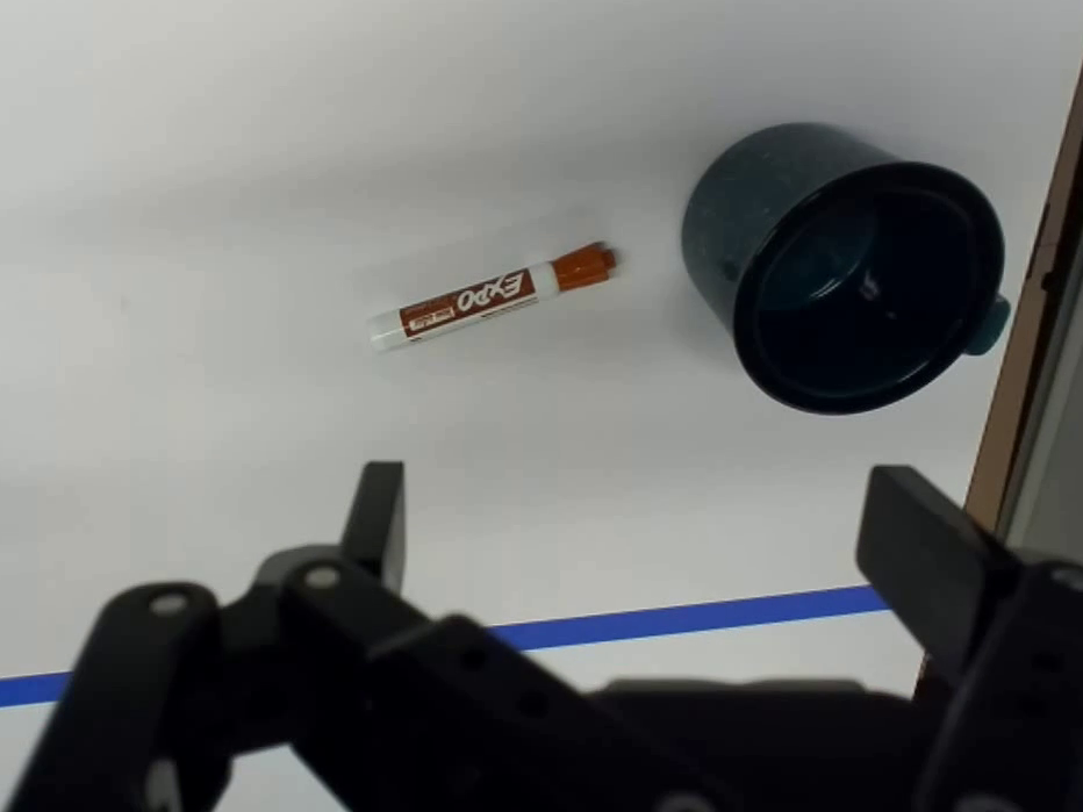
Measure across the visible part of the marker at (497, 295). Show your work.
True size: about 12.2 cm
Edges: (370, 338), (614, 257)
Size in pixels = sqrt((614 - 370)^2 + (338 - 257)^2) = 257 px
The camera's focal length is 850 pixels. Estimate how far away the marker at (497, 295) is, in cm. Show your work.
Depth = focal length * true size / size in pixels = 850 * 12.2 / 257 = 40.4 cm
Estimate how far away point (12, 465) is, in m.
0.440
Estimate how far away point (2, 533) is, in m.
0.461
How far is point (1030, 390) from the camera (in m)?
1.397
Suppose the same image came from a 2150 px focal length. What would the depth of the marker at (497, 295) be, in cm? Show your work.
Depth = focal length * true size / size in pixels = 2150 * 12.2 / 257 = 102.1 cm
